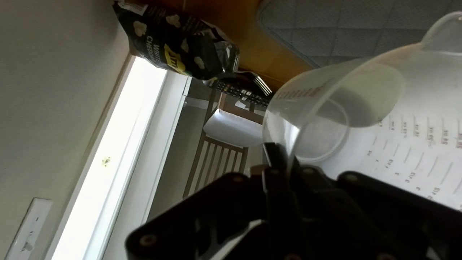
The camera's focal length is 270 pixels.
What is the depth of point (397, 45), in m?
0.337
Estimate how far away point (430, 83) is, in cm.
16.4
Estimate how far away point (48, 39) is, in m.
0.286
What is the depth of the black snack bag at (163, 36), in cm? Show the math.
Real size ≈ 16.5 cm
Opposite edges: (121, 24), (238, 59)
Apparent size = √((238 - 121)² + (59 - 24)²) = 122 px
Depth = focal length · real size / apparent size = 270 · 16.5 / 122 = 36.5 cm
